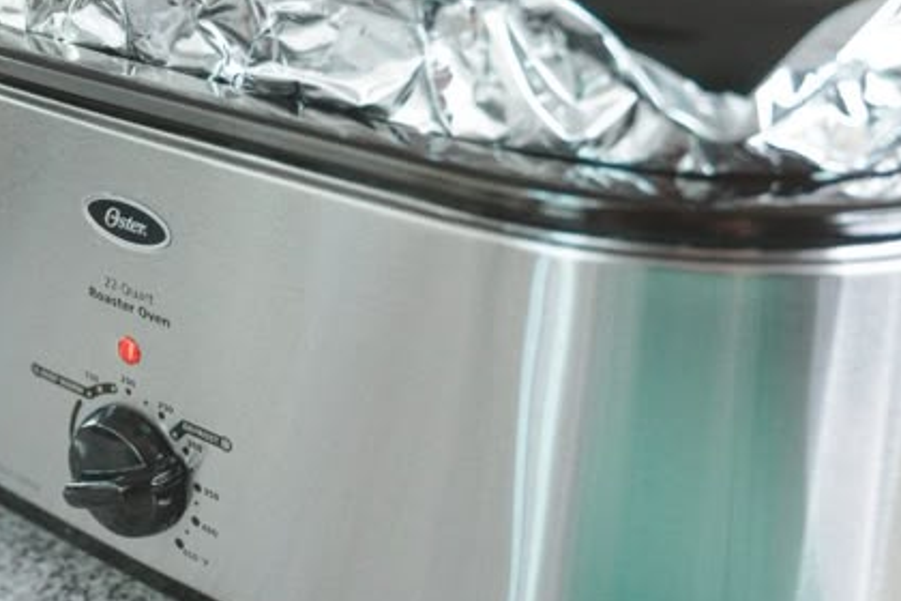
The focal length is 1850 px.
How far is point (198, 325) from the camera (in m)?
0.748
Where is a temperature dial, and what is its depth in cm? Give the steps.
Position in the image: (127, 473)
Endpoints: (89, 415), (164, 529)
Apparent span = sqrt((164 - 89)**2 + (529 - 415)**2) = 136 px
Actual span ~ 5.6 cm
Distance = focal length * actual span / apparent span = 1850 * 5.6 / 136 = 76.2 cm
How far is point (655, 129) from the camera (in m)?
0.637
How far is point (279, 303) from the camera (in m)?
0.719
